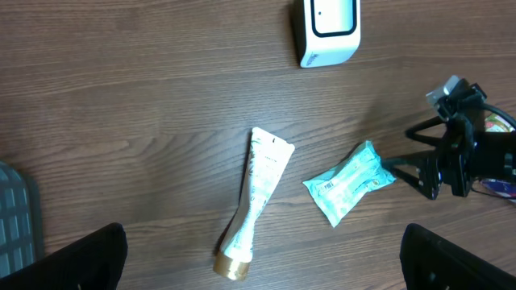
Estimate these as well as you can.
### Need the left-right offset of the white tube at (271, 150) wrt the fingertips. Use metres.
Right: 0.018m.

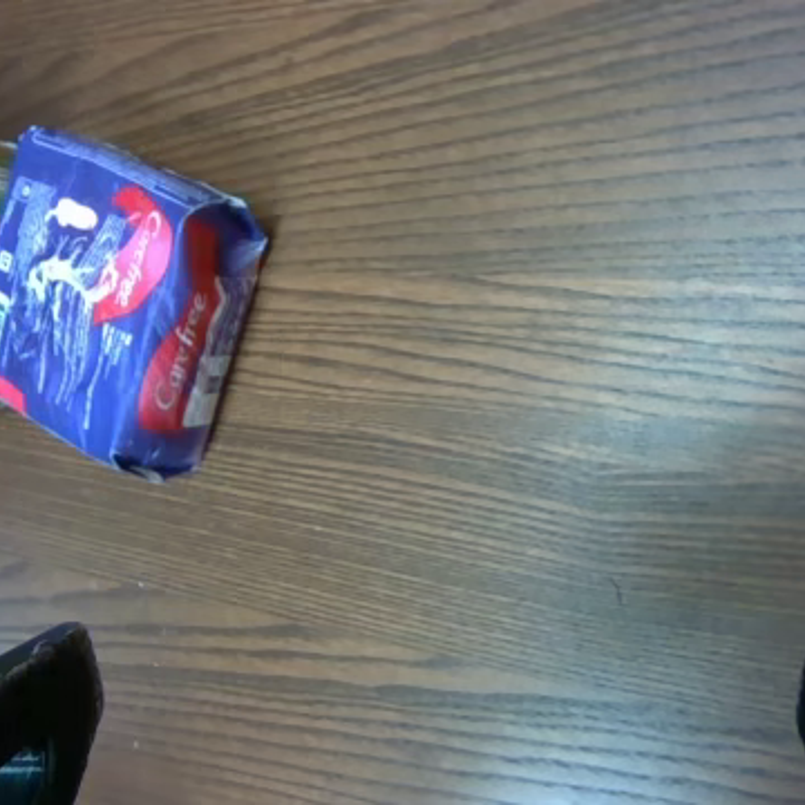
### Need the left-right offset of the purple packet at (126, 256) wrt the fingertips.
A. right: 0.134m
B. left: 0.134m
B

